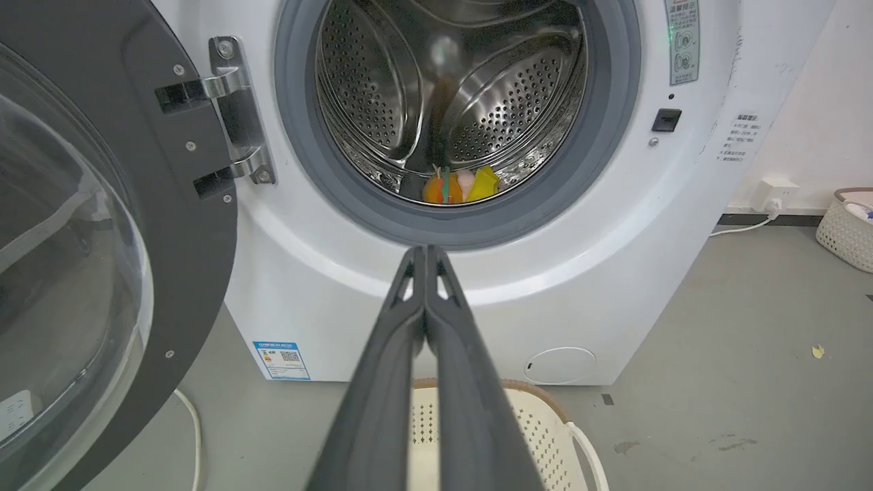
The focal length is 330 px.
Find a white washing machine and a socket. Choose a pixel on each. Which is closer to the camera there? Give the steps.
White washing machine: at (262, 138), depth: about 33.5 cm
Socket: at (777, 188), depth: about 90.3 cm
Depths: 33.5 < 90.3
Closer to the camera: white washing machine
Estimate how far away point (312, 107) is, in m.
0.332
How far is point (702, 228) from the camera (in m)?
0.366
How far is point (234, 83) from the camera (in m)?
0.293
